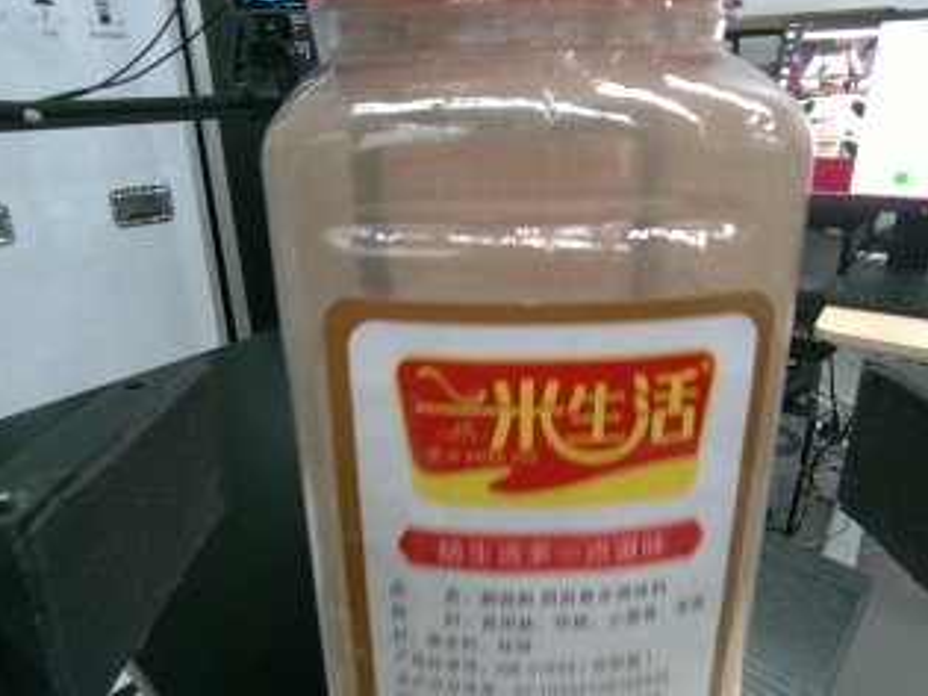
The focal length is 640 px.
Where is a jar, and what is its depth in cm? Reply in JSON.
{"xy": [537, 160], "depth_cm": 7.3}
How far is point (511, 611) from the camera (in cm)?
8.9
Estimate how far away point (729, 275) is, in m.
0.08
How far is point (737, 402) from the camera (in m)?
0.08
